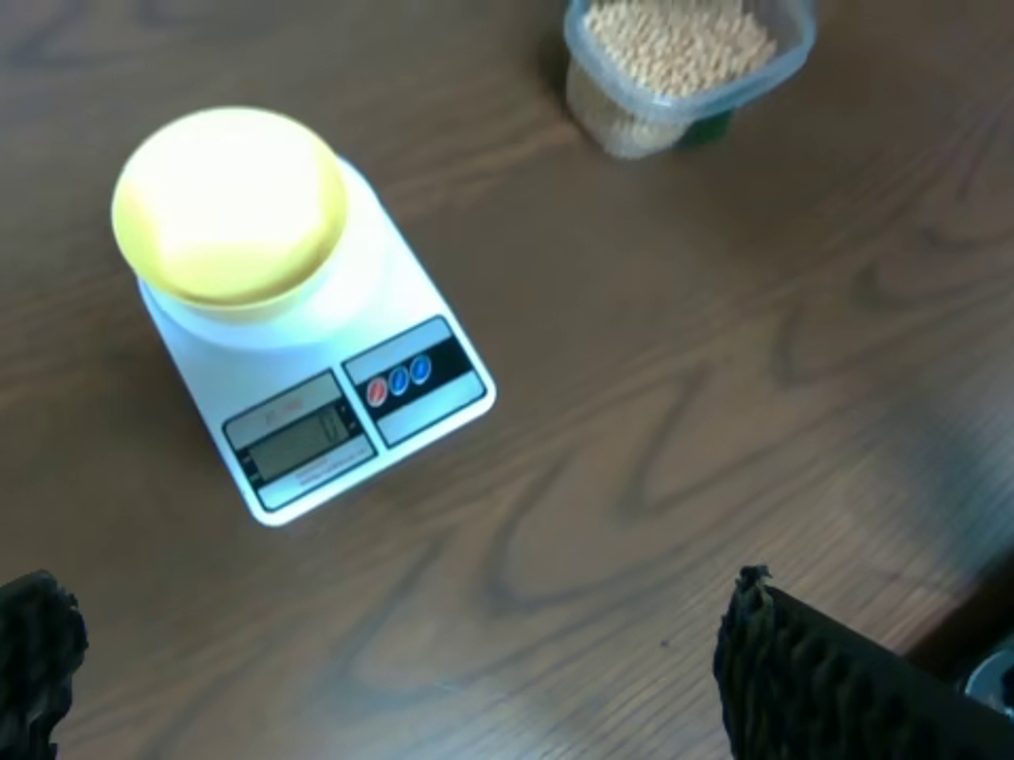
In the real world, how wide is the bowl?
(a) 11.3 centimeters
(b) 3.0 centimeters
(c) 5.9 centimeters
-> (a) 11.3 centimeters
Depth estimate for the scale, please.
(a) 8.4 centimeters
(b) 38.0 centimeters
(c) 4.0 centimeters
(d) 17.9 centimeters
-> (b) 38.0 centimeters
